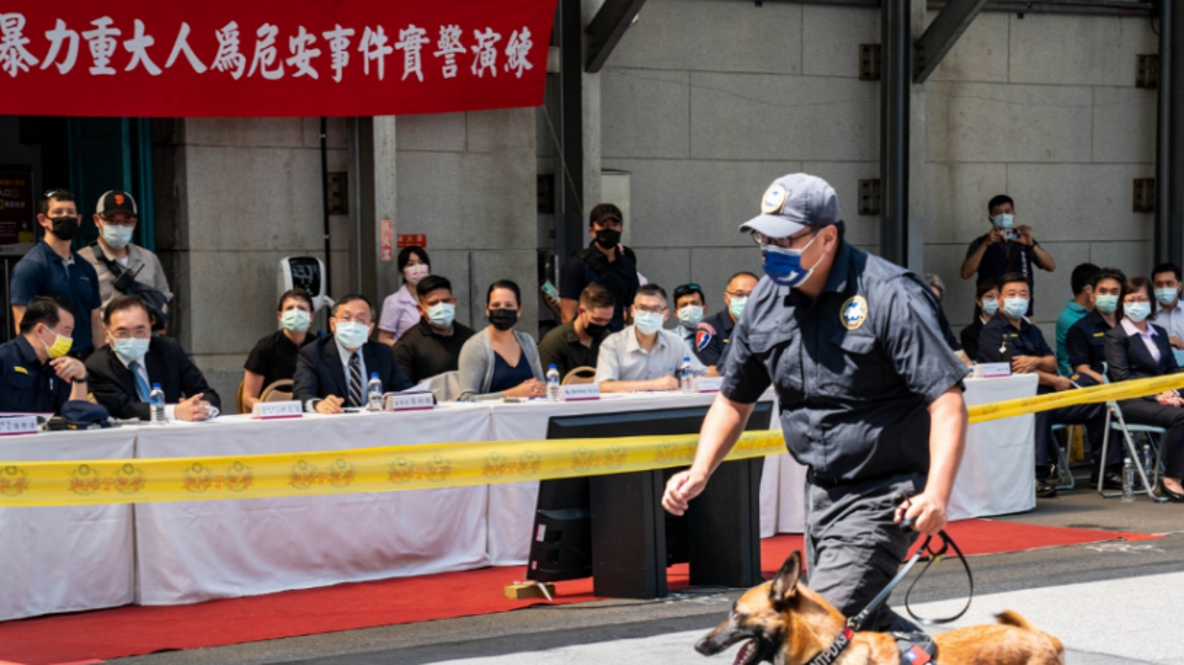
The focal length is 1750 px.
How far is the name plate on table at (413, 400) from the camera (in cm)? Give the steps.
Edges: (384, 402), (435, 399)
Physical size ≈ 28.6 cm
Size in the image = sqrt((435 - 384)^2 + (402 - 399)^2) = 51 px
Depth = focal length * physical size / size in the image = 1750 * 28.6 / 51 = 981.4 cm
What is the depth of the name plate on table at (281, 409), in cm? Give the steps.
Edges: (251, 413), (303, 411)
Physical size ≈ 27.5 cm
Size in the image = sqrt((303 - 251)^2 + (413 - 411)^2) = 52 px
Depth = focal length * physical size / size in the image = 1750 * 27.5 / 52 = 925.5 cm
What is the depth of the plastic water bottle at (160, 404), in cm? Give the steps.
Edges: (160, 383), (160, 424)
Physical size ≈ 21.5 cm
Size in the image = 424 - 383 = 41 px
Depth = focal length * physical size / size in the image = 1750 * 21.5 / 41 = 917.7 cm
